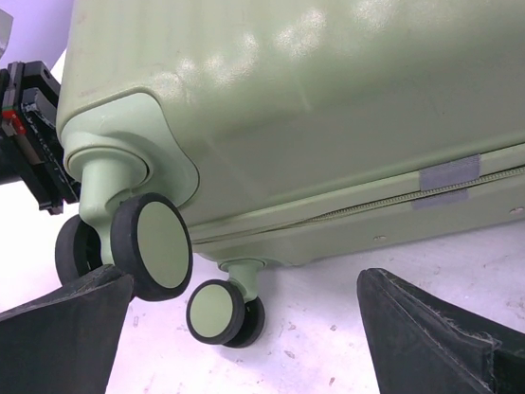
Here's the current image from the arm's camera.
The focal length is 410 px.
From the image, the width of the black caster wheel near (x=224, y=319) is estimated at 6.8 centimeters.
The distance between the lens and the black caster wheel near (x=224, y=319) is 33.8 centimeters.
